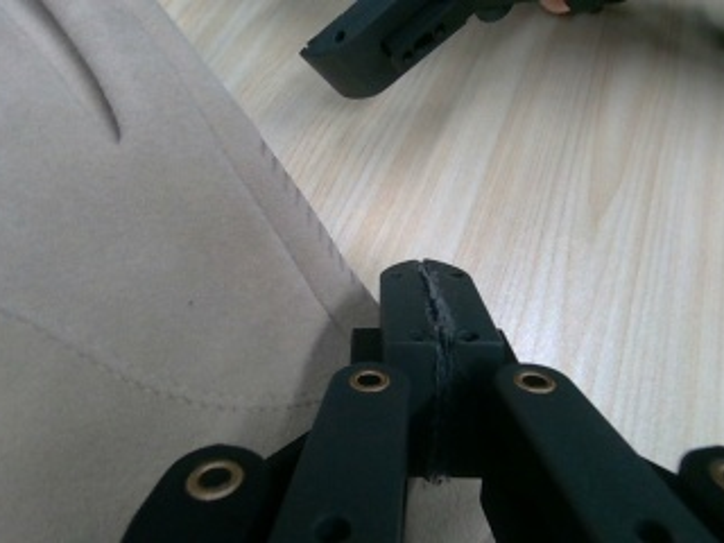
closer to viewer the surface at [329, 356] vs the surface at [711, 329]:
The surface at [329, 356]
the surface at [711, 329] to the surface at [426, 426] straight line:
4.7 in
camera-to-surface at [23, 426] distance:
4.1 in
